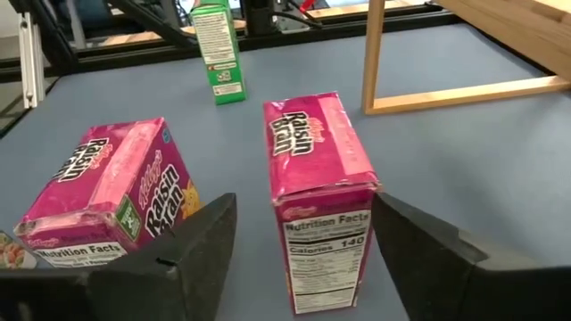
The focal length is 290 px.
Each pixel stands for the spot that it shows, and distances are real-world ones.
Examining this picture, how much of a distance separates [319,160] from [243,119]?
0.871ft

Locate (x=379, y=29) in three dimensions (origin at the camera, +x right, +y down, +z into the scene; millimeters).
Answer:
(92, -127, 276)

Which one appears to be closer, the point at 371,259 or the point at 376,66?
the point at 371,259

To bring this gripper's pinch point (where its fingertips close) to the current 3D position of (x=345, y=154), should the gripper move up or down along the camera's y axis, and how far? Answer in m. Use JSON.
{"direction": "up", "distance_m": 0.022}

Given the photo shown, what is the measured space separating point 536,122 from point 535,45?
0.26m

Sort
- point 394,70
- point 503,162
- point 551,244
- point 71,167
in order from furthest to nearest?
point 394,70
point 503,162
point 551,244
point 71,167

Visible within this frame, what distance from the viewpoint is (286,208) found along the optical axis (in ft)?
0.36

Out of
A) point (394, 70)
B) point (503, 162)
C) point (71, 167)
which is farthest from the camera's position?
point (394, 70)

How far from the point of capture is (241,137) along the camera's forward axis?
0.34 meters

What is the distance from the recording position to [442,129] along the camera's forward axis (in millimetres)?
312

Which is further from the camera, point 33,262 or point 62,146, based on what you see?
point 62,146

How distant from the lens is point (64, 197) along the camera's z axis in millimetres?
114

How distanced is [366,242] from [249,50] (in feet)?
1.55

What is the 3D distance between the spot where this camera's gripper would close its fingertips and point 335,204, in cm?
1.0

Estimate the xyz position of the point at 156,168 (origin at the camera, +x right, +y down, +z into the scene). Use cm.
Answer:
(-6.3, 0.3, 14.5)

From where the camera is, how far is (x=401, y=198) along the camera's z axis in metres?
0.25

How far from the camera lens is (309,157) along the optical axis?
0.377 feet

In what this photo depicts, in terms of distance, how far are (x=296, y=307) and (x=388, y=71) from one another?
355mm

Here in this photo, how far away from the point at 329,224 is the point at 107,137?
0.377 ft

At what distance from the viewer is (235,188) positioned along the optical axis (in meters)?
0.28

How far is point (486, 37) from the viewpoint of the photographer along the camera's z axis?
464 millimetres

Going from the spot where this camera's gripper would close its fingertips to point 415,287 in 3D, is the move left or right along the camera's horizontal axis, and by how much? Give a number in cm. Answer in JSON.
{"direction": "right", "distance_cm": 2.7}

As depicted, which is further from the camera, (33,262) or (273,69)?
(273,69)

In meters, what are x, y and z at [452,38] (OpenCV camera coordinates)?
(0.279, -0.204, 0.474)

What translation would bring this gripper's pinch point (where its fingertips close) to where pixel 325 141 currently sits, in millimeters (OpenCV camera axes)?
(7, -27, 11)

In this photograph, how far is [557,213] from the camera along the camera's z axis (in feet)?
0.74

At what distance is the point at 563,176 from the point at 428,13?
39.4 cm
